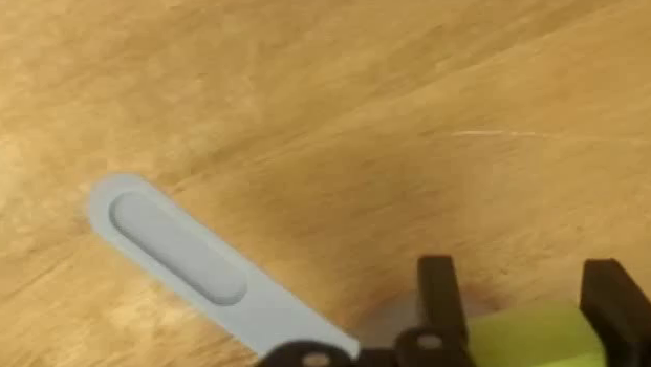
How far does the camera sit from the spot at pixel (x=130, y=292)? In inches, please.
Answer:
Approximately 10.2 in
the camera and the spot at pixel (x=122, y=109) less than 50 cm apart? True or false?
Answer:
True
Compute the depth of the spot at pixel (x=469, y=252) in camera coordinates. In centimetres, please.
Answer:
Approximately 26.7 cm
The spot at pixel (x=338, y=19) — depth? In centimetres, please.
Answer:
Approximately 25.3 cm
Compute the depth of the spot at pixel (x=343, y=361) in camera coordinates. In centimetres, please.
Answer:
Approximately 11.9 cm
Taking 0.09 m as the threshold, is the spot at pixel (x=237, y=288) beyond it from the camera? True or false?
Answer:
True
